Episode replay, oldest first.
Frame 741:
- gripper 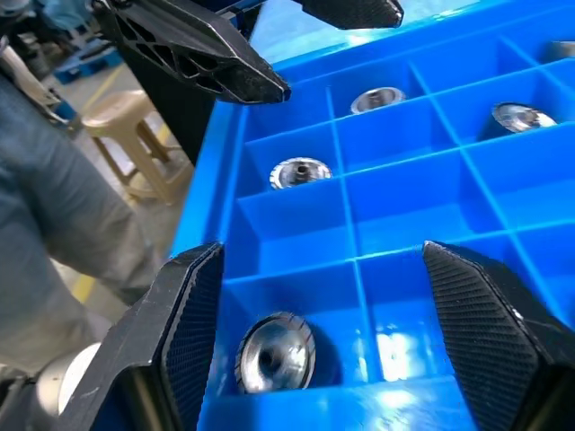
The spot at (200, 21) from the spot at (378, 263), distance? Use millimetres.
103mm
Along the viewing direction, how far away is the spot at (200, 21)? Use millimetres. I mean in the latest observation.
108mm
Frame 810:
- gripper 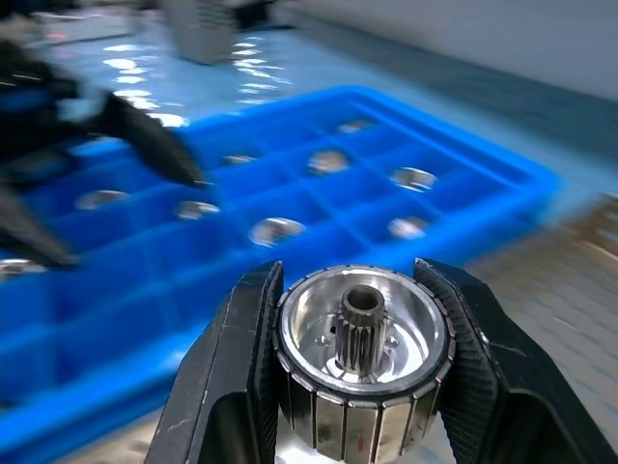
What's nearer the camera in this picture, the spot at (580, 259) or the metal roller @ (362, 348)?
the metal roller @ (362, 348)
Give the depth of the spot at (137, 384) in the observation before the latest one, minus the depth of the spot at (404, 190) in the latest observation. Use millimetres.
-184mm
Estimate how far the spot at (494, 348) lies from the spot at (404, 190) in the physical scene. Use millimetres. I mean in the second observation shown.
190mm
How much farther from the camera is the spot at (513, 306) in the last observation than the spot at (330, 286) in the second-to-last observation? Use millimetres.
61mm
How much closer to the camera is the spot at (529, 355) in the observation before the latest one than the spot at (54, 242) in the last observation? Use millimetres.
71mm
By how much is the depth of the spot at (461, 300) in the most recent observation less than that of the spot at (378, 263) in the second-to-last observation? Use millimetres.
60mm
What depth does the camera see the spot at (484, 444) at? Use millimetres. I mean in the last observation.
62mm
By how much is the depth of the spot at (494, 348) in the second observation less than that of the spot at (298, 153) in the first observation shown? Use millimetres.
144mm
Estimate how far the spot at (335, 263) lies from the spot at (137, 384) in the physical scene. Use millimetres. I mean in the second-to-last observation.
88mm
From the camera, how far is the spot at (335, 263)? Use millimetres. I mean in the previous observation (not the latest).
135mm
